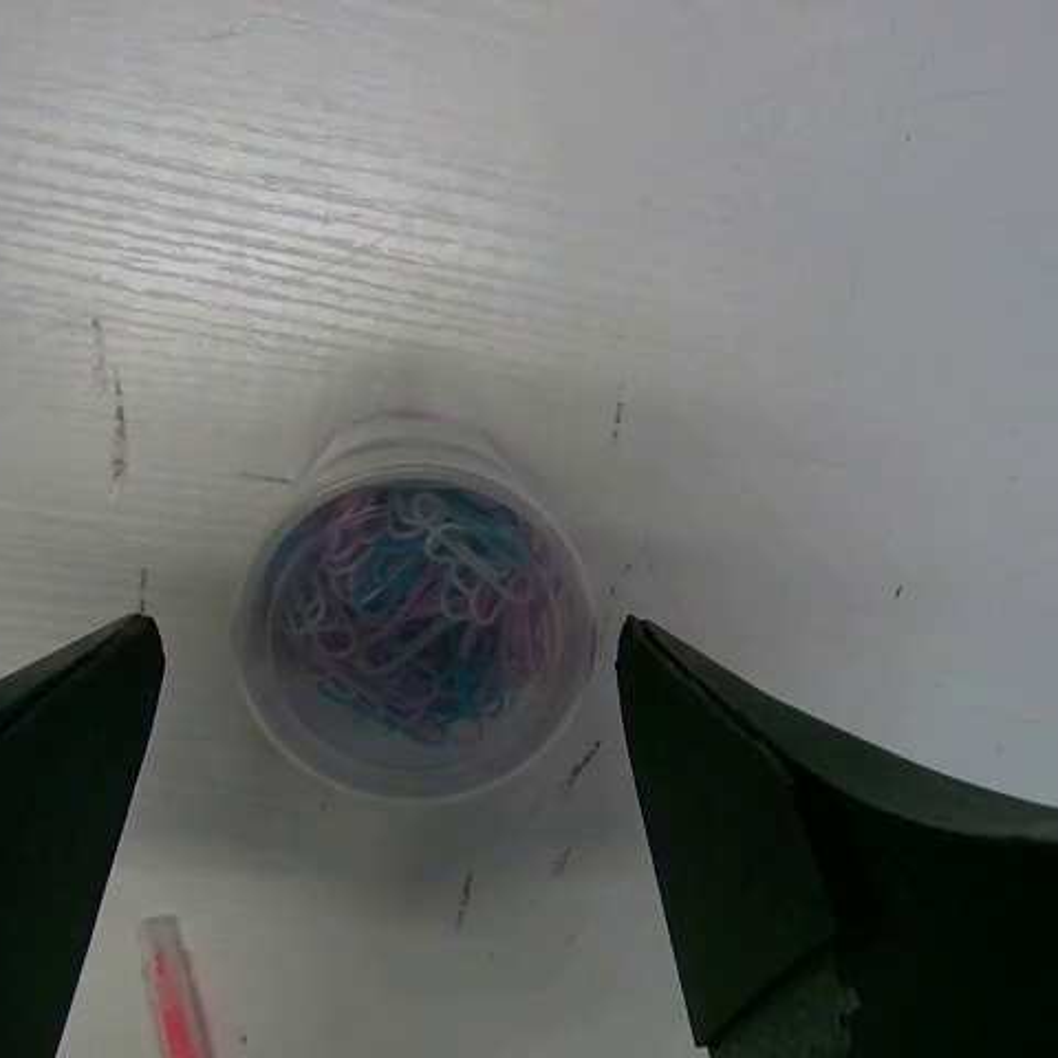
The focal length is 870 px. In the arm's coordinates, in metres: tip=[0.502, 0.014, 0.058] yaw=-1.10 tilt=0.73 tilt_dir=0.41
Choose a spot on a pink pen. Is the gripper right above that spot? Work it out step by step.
Pink pen: at (175, 1008)
Where the gripper would land: (387, 638)
Error right in the image ≈ -0.052 m
Error up in the image ≈ -0.107 m
Image right, in the arm's axes = (cos(yaw), sin(yaw)) = (cos(-1.10), sin(-1.10)) = (0.454, -0.891)
Image up, in the arm's axes = (-sin(yaw), cos(yaw)) = (0.891, 0.454)
Move = error right × image right + error up × image up = -0.052 × (0.454, -0.891) + (-0.107) × (0.891, 0.454) = (-0.119, -0.002) m
New position = tip + move = (0.502, 0.014) + (-0.119, -0.002) = (0.383, 0.012) m
Length of the move = √((-0.119)² + (-0.002)²) = 0.119 m
Lined up (within 0.02 m)? 0.119 ≥ 0.02, so no
